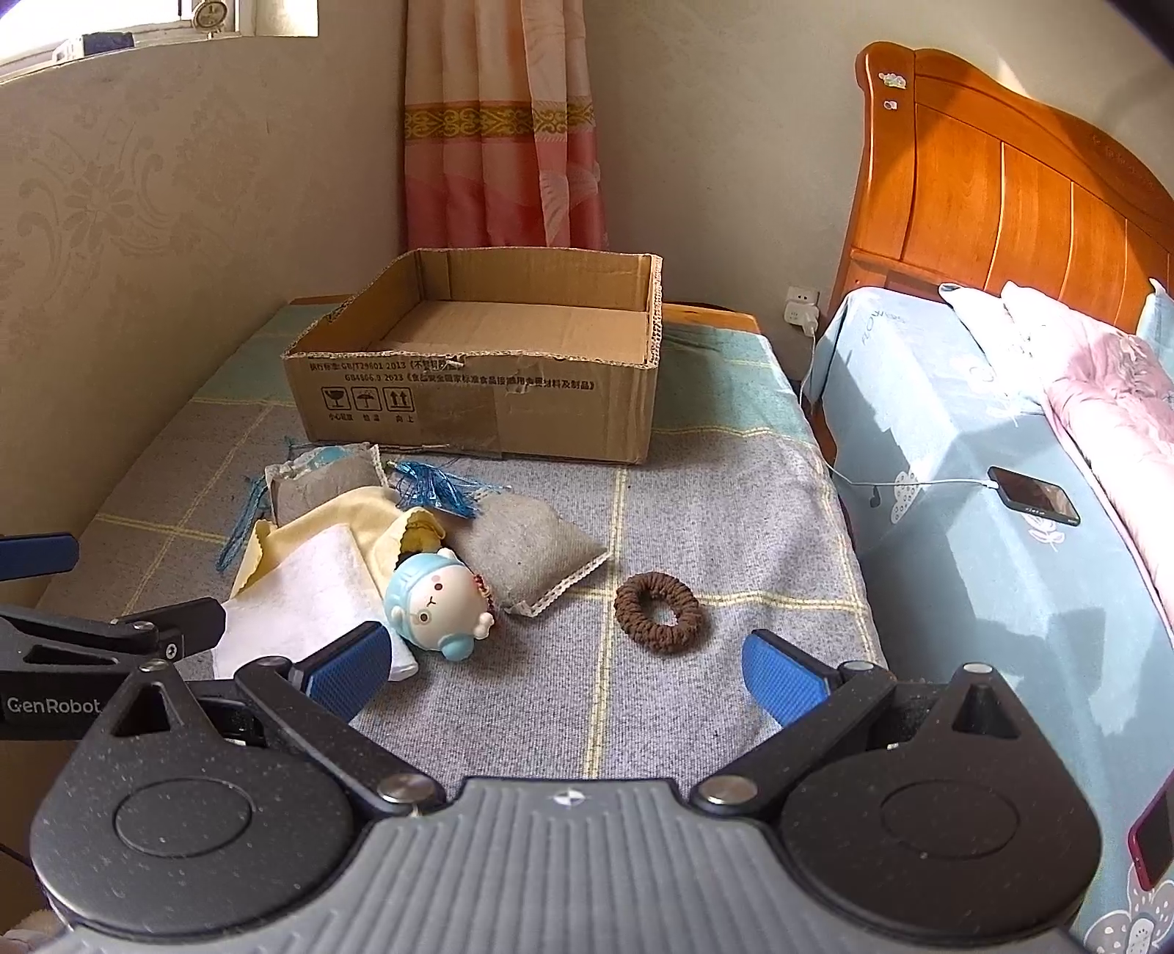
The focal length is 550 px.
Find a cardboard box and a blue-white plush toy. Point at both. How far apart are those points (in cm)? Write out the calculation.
Cardboard box: at (536, 385), depth ≈ 32.3 cm
Blue-white plush toy: at (434, 601), depth ≈ 23.5 cm
Offset in the image plane ≈ 12.1 cm
Depth offset = 32.3 - 23.5 = 8.8 cm
Straight-line distance = √(offset in the image plane² + depth offset²) = √(12.1² + 8.8²) = 15.0 cm
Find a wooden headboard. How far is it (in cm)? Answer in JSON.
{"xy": [980, 187], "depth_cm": 80.5}
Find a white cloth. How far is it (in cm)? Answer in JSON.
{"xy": [320, 591], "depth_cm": 25.9}
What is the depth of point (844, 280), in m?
1.046
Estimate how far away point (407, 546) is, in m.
0.275
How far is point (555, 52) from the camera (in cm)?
69.2
